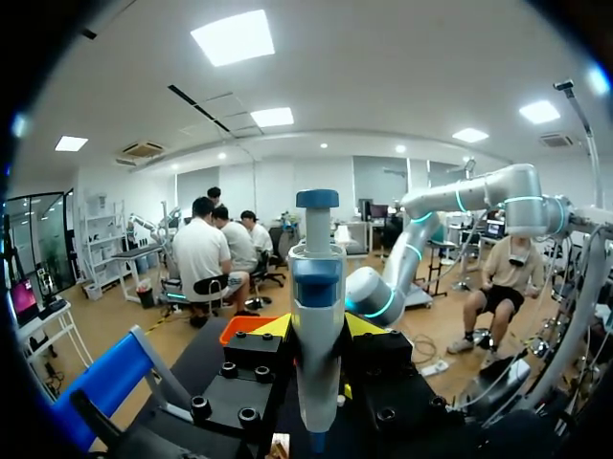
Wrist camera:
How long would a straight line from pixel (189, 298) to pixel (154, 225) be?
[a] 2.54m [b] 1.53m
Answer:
b
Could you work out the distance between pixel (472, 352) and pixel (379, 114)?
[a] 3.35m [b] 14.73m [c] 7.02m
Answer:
a
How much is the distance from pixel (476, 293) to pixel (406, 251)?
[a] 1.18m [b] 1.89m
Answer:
a
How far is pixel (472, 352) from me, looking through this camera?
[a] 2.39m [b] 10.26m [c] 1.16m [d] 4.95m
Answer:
c
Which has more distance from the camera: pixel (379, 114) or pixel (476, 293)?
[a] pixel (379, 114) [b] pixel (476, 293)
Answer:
a
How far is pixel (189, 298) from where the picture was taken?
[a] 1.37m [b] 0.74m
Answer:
a
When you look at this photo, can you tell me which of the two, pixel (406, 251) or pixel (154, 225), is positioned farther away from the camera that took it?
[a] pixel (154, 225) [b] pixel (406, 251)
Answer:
a
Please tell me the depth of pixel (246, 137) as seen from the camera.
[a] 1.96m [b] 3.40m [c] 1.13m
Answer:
b
